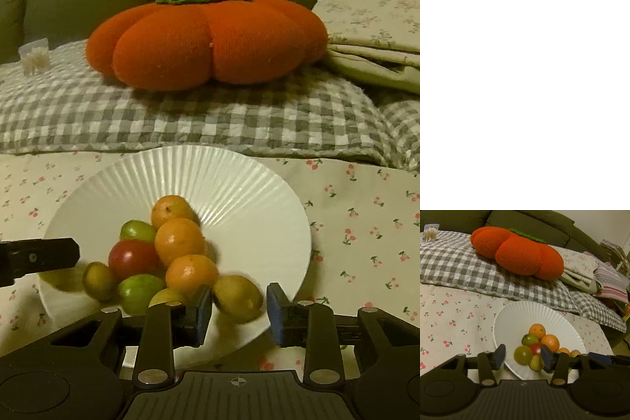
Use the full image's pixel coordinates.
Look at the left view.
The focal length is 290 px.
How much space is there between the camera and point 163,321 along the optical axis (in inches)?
3.27

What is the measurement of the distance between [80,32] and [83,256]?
859mm

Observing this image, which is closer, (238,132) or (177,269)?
(177,269)

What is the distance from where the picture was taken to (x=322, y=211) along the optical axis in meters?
0.269

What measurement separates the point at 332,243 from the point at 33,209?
1.065ft

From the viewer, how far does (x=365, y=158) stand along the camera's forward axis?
29.1 centimetres

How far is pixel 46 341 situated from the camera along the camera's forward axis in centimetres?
6.5

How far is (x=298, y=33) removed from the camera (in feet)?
0.977

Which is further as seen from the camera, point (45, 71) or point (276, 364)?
point (45, 71)

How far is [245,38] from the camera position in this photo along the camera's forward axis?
28.7 cm

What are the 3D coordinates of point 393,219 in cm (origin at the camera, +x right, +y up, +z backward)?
(18.1, -0.8, -24.9)

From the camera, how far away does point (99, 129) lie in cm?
35.4

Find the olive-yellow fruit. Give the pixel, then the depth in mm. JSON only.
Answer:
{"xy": [239, 299], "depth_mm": 158}

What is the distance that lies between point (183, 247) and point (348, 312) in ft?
0.429

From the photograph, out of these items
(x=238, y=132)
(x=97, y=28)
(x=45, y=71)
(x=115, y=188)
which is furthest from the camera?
(x=45, y=71)

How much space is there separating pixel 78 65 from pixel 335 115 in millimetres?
473

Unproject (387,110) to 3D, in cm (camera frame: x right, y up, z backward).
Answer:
(29.1, 17.0, -40.3)

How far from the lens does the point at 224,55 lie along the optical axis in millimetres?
297
